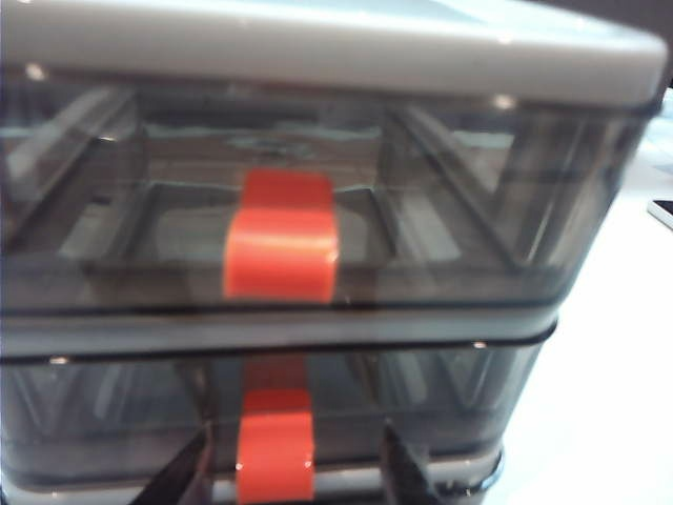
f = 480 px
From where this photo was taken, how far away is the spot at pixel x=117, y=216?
The depth is 0.076 m.
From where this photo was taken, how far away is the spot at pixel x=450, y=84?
The depth is 0.071 m.
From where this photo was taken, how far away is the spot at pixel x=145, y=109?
The depth is 0.068 m.
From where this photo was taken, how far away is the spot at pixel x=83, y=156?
The depth is 0.070 m.
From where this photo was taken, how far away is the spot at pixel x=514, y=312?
The depth is 0.099 m.
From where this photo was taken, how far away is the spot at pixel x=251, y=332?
The depth is 0.089 m.
